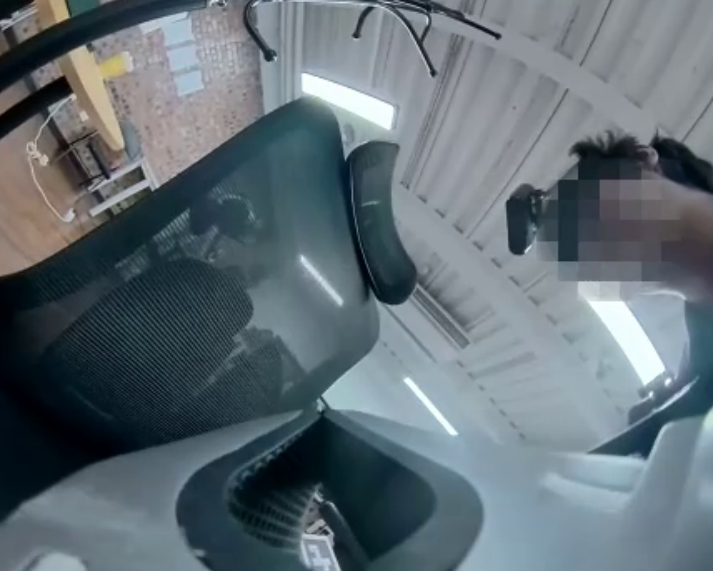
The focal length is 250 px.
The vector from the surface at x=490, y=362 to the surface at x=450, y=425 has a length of 115 centimetres.
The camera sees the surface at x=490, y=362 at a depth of 289 centimetres.
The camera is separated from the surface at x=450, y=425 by 329 centimetres.
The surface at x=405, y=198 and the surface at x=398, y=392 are 294 centimetres apart.
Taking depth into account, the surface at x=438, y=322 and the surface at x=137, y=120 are 386 centimetres apart.
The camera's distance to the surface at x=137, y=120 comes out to 165 centimetres.
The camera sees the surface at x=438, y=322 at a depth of 279 centimetres.
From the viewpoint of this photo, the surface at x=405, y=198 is 256 centimetres away.
